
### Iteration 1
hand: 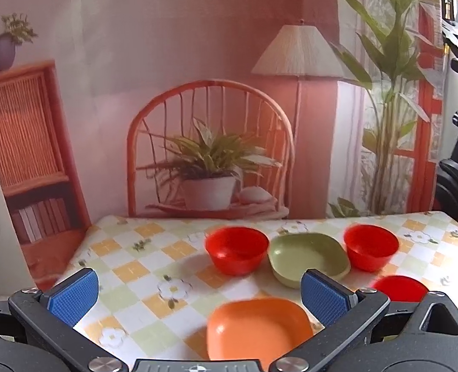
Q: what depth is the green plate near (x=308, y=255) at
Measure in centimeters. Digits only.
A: 62
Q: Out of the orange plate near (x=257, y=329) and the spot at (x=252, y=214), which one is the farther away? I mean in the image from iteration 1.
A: spot at (x=252, y=214)

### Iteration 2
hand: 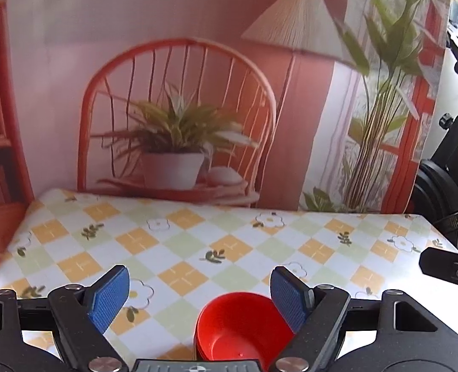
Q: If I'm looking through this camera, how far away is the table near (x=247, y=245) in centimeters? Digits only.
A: 57
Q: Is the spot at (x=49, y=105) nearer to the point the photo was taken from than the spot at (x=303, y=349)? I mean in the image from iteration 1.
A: No.
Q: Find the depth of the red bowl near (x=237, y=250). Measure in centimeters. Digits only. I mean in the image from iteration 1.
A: 63
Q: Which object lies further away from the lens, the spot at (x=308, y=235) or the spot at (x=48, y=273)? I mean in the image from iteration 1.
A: spot at (x=48, y=273)
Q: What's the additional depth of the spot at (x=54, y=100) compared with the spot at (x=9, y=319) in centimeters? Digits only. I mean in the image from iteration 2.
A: 46
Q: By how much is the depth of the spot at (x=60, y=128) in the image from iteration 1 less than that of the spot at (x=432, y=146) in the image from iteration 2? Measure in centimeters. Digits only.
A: 28
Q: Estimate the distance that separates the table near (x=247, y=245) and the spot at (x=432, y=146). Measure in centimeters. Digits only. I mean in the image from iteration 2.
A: 82
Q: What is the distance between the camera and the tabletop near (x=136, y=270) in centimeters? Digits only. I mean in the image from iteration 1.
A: 58
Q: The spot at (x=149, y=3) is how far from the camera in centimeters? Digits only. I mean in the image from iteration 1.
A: 59
